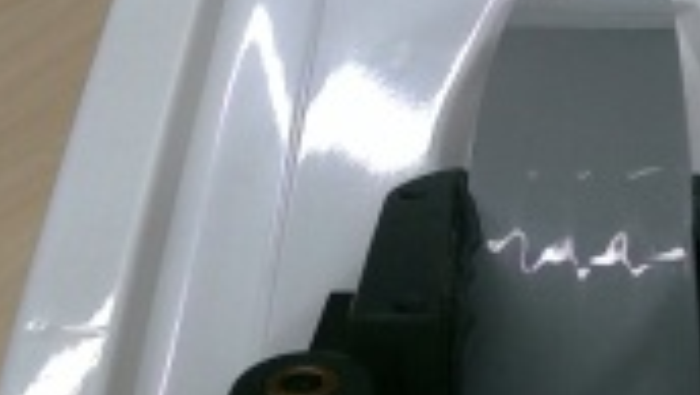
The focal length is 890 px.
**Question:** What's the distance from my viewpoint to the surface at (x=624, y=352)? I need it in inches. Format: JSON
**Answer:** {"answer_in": 3.4}

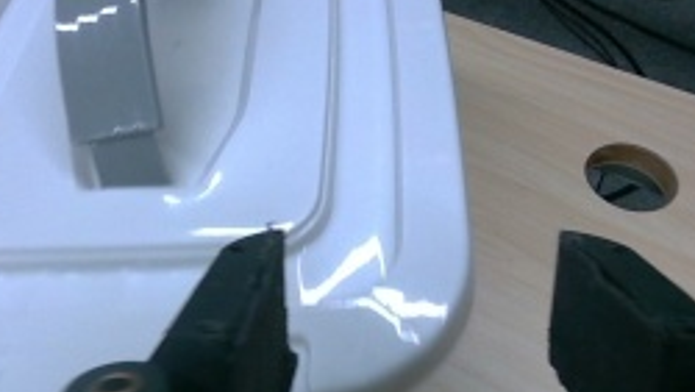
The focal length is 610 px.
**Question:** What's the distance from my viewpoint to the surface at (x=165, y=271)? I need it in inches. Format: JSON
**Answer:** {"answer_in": 6.6}

